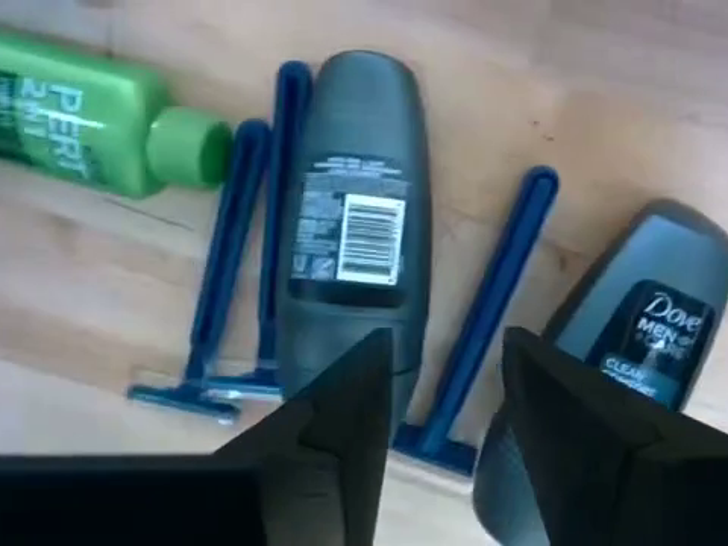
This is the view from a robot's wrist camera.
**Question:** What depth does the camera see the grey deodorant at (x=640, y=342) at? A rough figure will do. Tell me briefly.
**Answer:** 13 centimeters.

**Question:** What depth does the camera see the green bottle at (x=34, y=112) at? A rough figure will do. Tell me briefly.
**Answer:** 14 centimeters.

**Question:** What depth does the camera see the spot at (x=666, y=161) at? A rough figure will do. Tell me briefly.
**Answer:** 13 centimeters.

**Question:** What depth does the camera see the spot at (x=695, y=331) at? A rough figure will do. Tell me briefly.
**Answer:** 12 centimeters.

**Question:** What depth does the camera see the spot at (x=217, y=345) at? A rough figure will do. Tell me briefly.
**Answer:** 19 centimeters.

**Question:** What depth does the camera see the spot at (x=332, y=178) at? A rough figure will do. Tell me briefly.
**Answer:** 13 centimeters.

